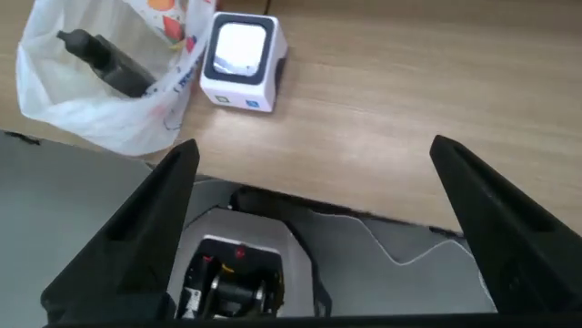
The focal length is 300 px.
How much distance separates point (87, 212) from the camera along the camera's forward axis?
1.238 meters

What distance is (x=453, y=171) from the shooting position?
105mm

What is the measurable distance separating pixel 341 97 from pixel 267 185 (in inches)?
6.19

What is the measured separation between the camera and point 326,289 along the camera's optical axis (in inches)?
42.61

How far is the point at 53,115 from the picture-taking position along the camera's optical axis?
0.361m

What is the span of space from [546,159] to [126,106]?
0.519m

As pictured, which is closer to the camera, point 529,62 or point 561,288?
point 561,288

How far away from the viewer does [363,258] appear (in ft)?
3.550

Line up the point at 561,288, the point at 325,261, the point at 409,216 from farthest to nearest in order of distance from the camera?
the point at 325,261
the point at 409,216
the point at 561,288

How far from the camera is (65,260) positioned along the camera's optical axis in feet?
3.967

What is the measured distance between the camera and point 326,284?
1.085 meters

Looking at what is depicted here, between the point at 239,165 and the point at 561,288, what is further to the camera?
the point at 239,165

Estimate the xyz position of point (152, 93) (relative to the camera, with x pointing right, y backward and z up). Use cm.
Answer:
(-19.1, -40.8, 9.5)

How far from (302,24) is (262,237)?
0.586 metres

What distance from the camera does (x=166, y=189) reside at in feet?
0.303

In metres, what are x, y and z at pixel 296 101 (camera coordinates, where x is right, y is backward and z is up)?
(0.007, -0.419, 0.086)

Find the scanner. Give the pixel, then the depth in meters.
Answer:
[238, 59], 0.387 meters

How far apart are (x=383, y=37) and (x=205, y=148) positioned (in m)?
0.294
